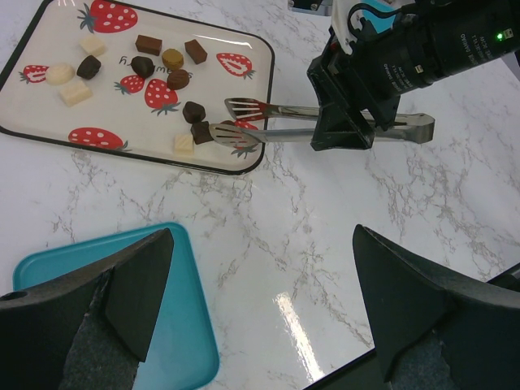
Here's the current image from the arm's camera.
What's the lateral misalignment of the teal lid seen at 163,326 relative to the jaws?
left by 110 mm

How far does the arm still need to advance before the fingertips are even with the teal lid seen at 163,326?
around 31 mm

